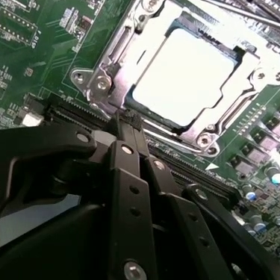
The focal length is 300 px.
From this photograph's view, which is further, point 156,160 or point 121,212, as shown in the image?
point 156,160

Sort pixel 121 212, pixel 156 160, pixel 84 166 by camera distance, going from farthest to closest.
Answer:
1. pixel 156 160
2. pixel 84 166
3. pixel 121 212

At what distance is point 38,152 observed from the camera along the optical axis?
90 millimetres

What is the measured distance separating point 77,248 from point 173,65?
0.111 metres

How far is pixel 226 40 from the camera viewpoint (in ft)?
0.514

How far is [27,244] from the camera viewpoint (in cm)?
6.4

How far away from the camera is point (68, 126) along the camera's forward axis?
113mm

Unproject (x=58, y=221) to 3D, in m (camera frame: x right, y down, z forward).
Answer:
(-0.022, 0.022, 0.075)

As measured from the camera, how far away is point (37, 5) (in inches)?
5.59

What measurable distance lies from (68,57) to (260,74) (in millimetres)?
102

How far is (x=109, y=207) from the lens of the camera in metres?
0.083

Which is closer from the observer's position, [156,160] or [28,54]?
[156,160]

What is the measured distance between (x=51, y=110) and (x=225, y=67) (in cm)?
9.4

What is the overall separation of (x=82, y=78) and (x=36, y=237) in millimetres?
112

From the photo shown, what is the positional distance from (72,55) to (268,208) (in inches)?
6.75

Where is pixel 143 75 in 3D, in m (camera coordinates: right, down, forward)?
(0.001, -0.034, 0.157)

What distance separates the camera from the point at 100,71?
6.15 inches

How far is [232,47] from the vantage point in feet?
0.520

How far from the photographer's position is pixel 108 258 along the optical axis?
0.209ft

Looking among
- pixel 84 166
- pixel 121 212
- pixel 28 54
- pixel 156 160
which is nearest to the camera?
pixel 121 212

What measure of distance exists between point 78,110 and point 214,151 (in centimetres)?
8.9

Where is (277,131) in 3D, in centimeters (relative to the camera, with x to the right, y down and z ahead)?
(7.9, -0.5, 18.1)

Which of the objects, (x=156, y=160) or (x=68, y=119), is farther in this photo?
(x=68, y=119)
